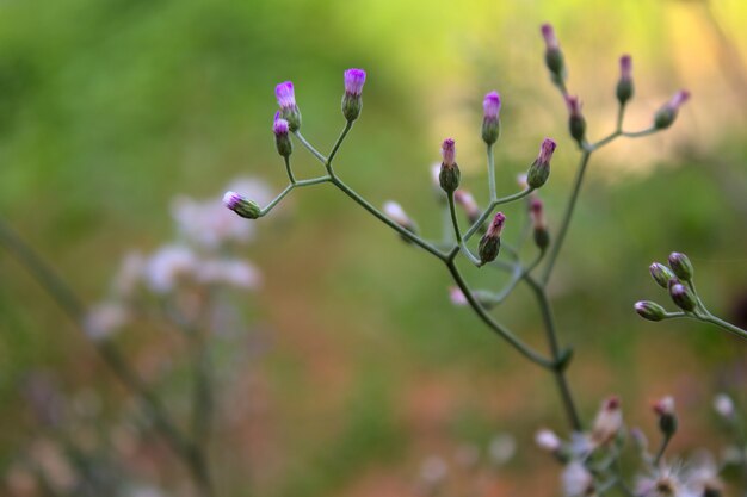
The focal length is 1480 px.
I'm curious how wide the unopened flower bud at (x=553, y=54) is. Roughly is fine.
Approximately 3mm
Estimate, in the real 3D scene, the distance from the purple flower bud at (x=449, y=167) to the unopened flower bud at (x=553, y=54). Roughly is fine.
Approximately 56mm
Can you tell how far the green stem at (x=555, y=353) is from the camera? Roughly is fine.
Approximately 261mm
